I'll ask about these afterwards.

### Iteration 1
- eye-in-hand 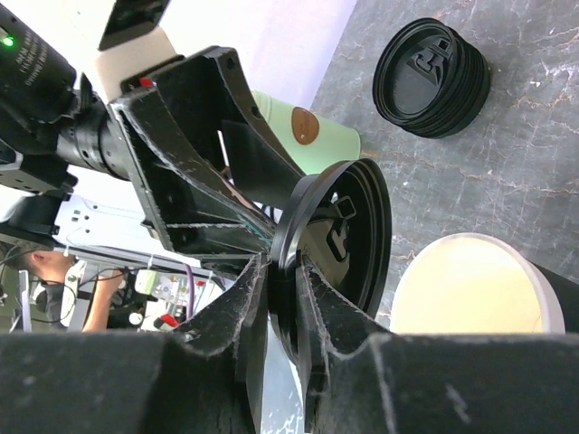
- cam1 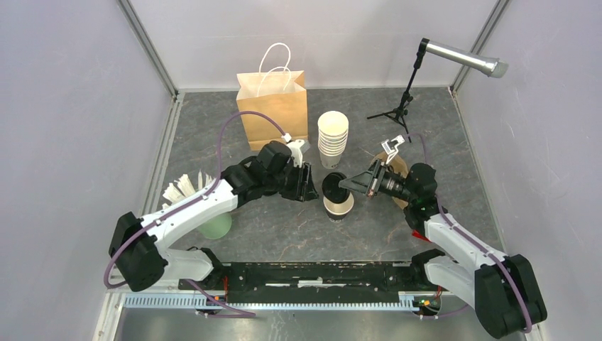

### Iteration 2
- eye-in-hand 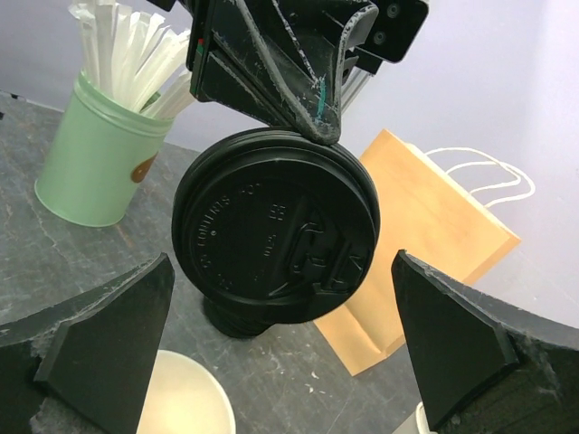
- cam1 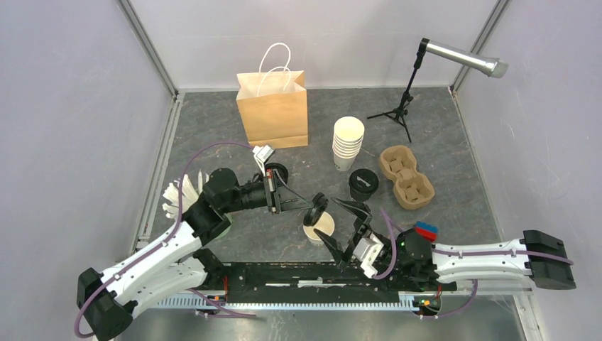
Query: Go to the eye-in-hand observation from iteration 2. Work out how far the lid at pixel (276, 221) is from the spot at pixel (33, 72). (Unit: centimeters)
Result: 66.7
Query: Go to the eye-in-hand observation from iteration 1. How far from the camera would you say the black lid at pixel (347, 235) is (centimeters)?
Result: 18.9
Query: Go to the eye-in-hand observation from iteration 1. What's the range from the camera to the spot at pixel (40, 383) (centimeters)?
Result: 3.1
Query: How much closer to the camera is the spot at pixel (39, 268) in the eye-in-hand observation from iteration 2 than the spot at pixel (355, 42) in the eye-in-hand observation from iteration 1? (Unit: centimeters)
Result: 25.8
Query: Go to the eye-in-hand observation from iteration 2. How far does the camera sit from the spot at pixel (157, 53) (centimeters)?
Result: 43.2
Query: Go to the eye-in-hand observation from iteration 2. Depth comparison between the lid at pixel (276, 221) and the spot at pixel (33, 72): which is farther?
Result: spot at pixel (33, 72)
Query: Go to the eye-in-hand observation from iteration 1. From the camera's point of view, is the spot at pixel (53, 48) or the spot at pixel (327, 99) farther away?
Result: spot at pixel (327, 99)
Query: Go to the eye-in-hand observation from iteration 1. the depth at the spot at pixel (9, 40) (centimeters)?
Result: 20.6
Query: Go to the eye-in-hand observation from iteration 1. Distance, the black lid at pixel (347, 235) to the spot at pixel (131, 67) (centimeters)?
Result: 14.5
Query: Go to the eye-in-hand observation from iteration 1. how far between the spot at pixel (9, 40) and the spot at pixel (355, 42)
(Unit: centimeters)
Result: 53.0
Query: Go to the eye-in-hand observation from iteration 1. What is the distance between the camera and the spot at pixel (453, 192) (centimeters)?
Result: 35.5
